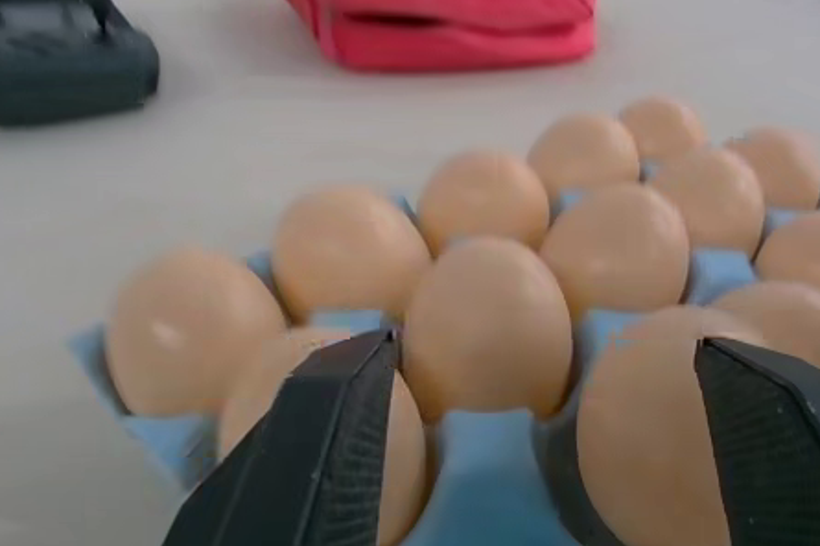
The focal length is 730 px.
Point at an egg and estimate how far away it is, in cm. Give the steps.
Position in the image: (192, 310)
Edges: (123, 402), (240, 262)
Size in pixels = √((240 − 123)² + (402 − 262)²) = 182 px
Physical size ≈ 4.0 cm
Distance = focal length × physical size ÷ size in pixels = 730 × 4.0 ÷ 182 = 16.0 cm
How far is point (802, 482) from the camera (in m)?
0.072
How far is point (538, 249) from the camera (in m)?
0.197
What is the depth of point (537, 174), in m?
0.223
